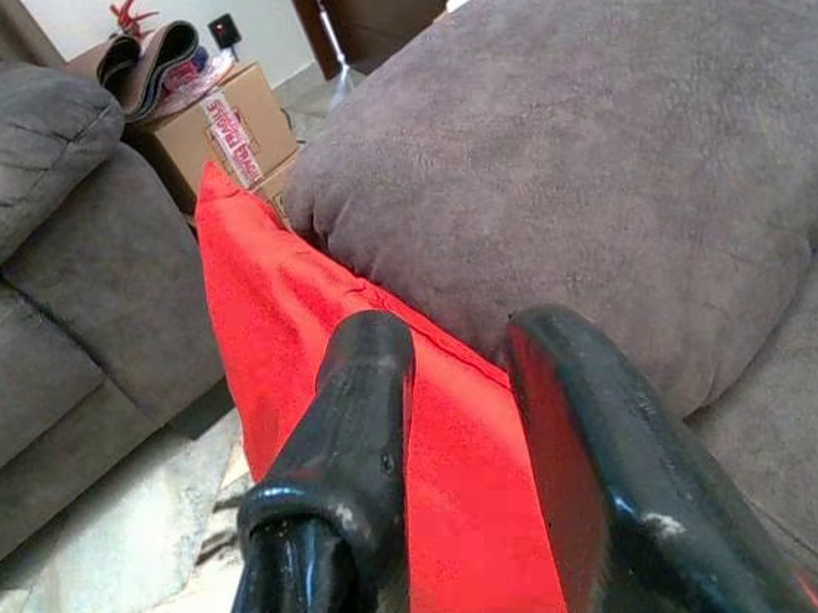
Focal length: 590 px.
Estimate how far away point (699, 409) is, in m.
0.296
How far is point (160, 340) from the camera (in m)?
0.863
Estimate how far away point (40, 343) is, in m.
0.757
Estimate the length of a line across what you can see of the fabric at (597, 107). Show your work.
True size: about 24.4 cm
Edges: (453, 15), (814, 247)
Apparent size = sqrt((814 - 453)^2 + (247 - 15)^2) = 429 px
